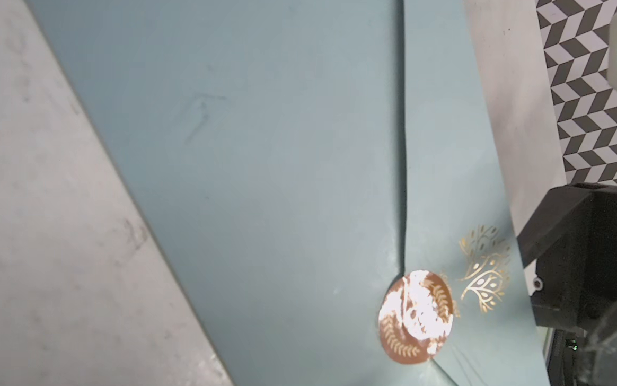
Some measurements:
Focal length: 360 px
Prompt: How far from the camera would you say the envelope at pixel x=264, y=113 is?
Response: 9.3 centimeters

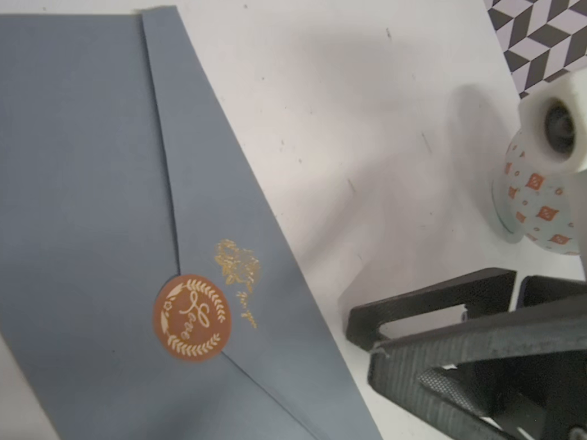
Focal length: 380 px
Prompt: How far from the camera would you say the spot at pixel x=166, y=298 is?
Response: 13.3 centimeters

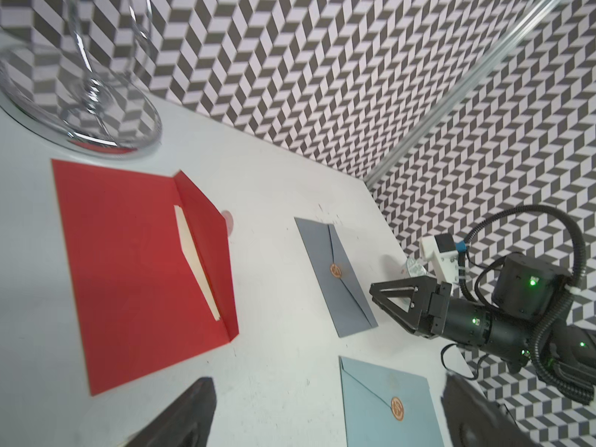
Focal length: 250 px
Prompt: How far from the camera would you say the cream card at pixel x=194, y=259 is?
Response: 31.4 centimeters

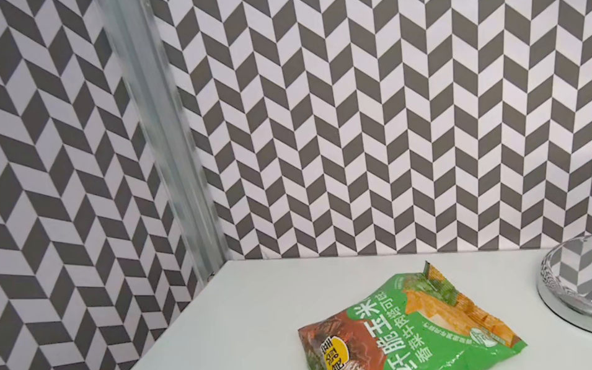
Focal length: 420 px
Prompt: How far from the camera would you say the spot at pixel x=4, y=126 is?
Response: 37.7 centimeters

